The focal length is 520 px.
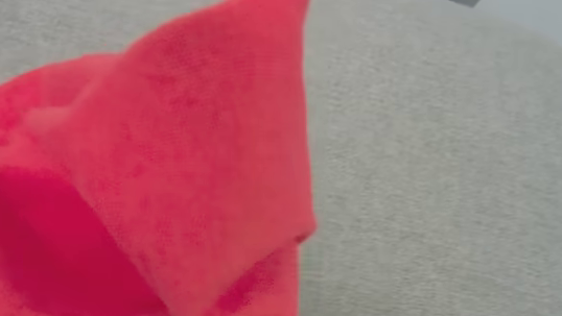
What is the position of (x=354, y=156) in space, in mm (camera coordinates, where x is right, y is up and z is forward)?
(35, 0, 258)

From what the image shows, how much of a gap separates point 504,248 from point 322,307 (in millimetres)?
103

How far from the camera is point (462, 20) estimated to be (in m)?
0.33

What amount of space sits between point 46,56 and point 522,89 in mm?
260

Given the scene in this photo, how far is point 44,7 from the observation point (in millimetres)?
249

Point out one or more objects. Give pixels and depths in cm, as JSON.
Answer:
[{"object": "grey cushion", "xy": [473, 263], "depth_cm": 25.2}]

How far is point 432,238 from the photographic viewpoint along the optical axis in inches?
9.90

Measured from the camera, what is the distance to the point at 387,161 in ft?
0.86

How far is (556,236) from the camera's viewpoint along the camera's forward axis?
27.5 cm

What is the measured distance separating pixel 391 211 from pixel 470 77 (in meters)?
0.10

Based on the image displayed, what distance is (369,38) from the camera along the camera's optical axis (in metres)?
0.30

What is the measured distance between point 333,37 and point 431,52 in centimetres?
5.9

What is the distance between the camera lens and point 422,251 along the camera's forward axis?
0.808 feet

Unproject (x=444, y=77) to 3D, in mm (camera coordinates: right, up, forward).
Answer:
(89, 43, 303)

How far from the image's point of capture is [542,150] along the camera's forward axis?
30.0 cm
